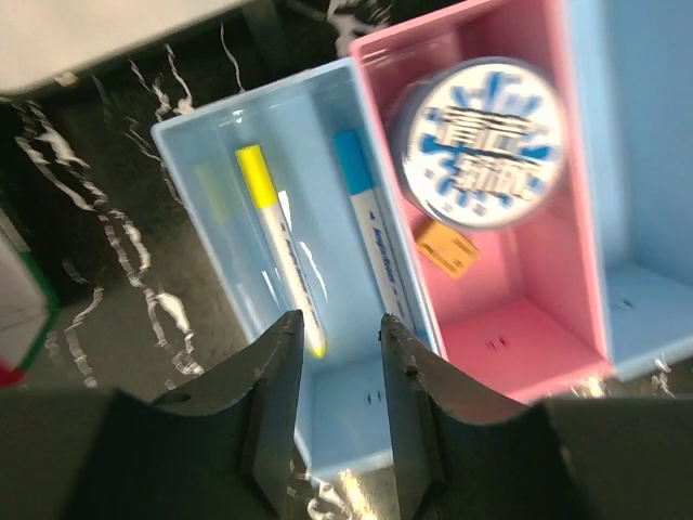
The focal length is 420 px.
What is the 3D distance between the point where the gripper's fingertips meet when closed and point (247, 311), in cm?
4.7

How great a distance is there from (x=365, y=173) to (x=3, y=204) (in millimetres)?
184

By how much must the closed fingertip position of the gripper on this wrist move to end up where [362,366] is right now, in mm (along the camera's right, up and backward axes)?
(10, -43, -105)

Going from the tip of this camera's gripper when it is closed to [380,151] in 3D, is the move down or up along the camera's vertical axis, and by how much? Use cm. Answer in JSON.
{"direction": "up", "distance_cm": 6.0}

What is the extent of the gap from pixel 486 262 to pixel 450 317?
0.040 m

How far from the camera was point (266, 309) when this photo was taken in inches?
9.23

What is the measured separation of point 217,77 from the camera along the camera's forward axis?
205 millimetres

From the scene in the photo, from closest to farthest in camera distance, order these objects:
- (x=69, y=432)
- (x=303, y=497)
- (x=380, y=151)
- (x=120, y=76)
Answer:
(x=69, y=432)
(x=380, y=151)
(x=120, y=76)
(x=303, y=497)

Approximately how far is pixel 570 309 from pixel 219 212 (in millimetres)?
174

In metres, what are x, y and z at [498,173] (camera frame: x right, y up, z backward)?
(0.057, 0.034, -0.159)

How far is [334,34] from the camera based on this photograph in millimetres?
205

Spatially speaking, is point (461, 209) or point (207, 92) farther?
point (207, 92)

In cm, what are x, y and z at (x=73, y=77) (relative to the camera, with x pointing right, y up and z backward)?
(-11.7, 7.9, -17.7)

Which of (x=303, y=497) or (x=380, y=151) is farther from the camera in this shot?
(x=303, y=497)

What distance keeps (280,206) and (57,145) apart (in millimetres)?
113

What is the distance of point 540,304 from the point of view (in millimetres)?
237

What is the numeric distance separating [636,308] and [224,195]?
226 mm

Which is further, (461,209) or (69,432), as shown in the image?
(461,209)

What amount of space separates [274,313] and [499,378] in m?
0.124

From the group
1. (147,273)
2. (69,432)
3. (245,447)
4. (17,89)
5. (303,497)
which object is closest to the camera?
(69,432)

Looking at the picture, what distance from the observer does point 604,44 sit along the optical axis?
0.219 metres

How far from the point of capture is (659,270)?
241 millimetres

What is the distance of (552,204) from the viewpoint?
0.187 metres

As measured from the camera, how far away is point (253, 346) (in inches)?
4.20

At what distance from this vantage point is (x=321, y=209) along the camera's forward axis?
0.755 feet

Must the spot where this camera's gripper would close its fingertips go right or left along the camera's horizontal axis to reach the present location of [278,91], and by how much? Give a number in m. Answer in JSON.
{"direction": "left", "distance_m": 0.022}

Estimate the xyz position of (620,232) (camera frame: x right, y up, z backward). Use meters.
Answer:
(0.166, 0.019, -0.254)
